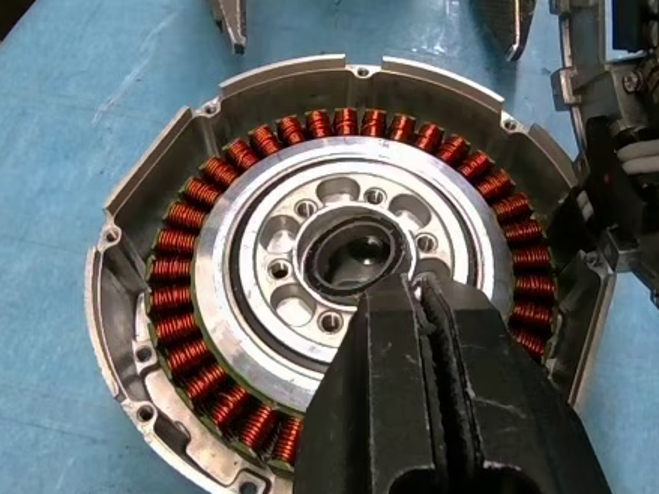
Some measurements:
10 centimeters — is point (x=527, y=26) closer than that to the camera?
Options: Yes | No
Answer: No
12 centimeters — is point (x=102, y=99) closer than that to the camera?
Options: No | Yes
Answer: No
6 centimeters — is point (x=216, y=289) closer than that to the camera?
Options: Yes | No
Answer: No
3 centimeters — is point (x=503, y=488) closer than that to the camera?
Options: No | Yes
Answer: No
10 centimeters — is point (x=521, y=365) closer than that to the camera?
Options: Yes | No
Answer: Yes
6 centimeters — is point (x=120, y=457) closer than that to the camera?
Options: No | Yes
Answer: No
